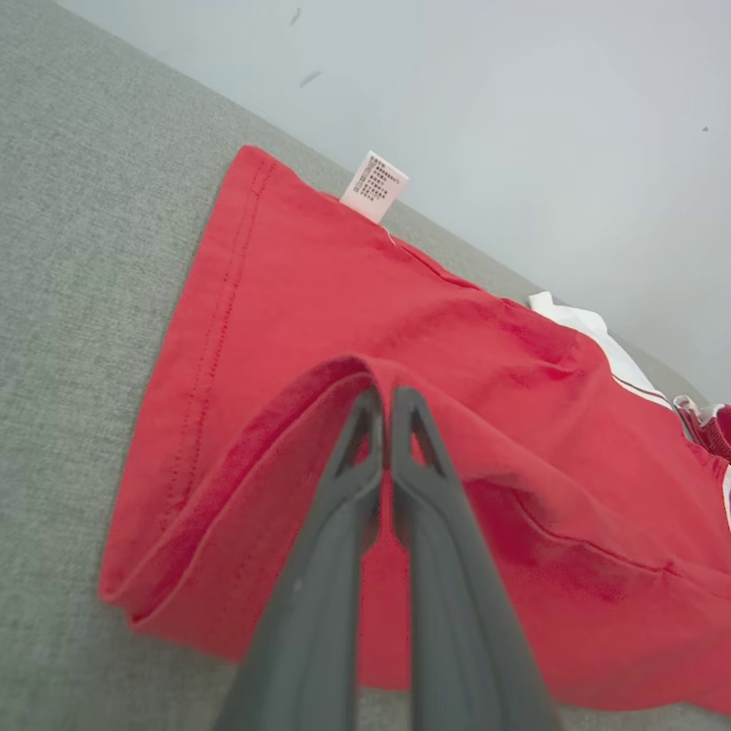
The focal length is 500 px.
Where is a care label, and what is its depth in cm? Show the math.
Location: (379, 181)
Opposite edges: (359, 212), (390, 164)
Size in pixels = sqrt((390 - 359)^2 + (212 - 164)^2) = 57 px
Physical size ≈ 2.8 cm
Depth = focal length * physical size / size in pixels = 500 * 2.8 / 57 = 24.6 cm
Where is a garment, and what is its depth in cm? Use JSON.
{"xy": [321, 313], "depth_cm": 20.6}
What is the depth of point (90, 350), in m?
0.140
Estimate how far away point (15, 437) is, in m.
0.117
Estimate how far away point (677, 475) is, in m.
0.327
